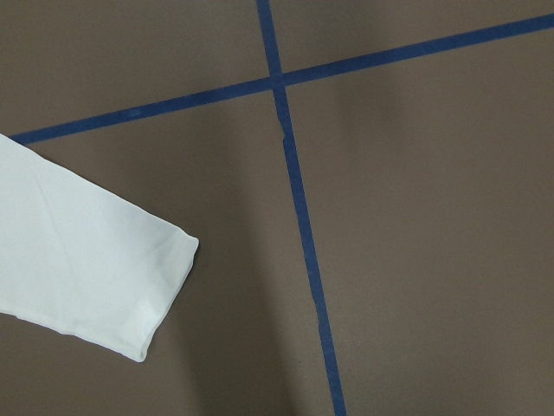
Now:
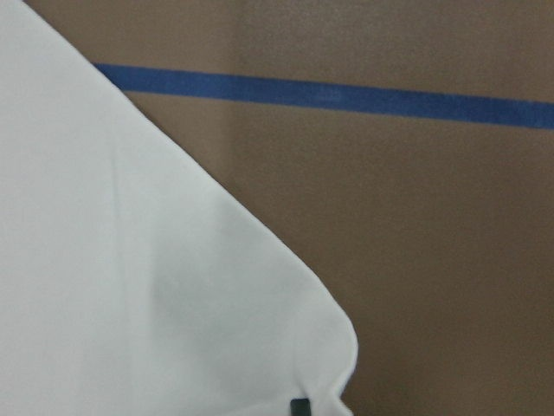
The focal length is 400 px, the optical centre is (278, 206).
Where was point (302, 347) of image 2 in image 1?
[160, 232]
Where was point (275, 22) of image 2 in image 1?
[99, 87]
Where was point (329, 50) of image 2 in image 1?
[127, 92]
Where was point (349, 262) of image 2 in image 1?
[168, 187]
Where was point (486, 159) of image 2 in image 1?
[213, 120]
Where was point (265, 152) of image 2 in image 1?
[115, 149]
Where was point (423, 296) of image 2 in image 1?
[206, 192]
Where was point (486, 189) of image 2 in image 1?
[217, 134]
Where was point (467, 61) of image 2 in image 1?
[189, 77]
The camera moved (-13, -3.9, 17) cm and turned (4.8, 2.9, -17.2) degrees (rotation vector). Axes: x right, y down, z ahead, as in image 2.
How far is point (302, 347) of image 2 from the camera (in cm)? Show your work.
Match in image 1: (160, 232)
Lens distortion: small
Without the rotation = (160, 232) rotated by (-4.8, -2.9, 17.2) degrees = (130, 226)
Shift in x = 130 − 302 = -172 px
Pixels from centre = 130 − 278 = -148 px
Depth = (focal length × move right − pixels from centre × move ahead) ÷ shift = (400 × (-13) − (-148) × 17) ÷ (-172) = (-5200 − (-2516)) ÷ (-172) = -2684 ÷ (-172) = 15.6 cm
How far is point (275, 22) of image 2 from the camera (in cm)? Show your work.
Match in image 1: (99, 87)
Lens distortion: small
Without the rotation = (99, 87) rotated by (-4.8, -2.9, 17.2) degrees = (118, 70)
Shift in x = 118 − 275 = -157 px
Pixels from centre = 118 − 278 = -160 px
Depth = (focal length × move right − pixels from centre × move ahead) ÷ shift = (400 × (-13) − (-160) × 17) ÷ (-157) = (-5200 − (-2720)) ÷ (-157) = -2480 ÷ (-157) = 15.8 cm
